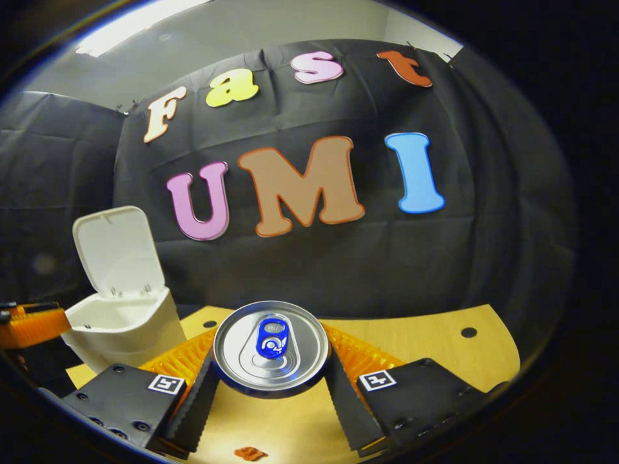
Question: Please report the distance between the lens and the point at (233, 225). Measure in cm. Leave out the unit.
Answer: 73.8

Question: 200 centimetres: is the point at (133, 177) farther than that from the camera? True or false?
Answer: False

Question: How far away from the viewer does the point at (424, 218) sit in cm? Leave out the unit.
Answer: 61.4

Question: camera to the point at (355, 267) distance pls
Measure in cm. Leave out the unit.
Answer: 67.7

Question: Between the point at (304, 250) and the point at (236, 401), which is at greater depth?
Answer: point at (304, 250)

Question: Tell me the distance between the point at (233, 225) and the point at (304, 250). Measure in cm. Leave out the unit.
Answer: 27.7

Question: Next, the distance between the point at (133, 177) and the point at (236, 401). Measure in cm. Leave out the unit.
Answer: 115.0

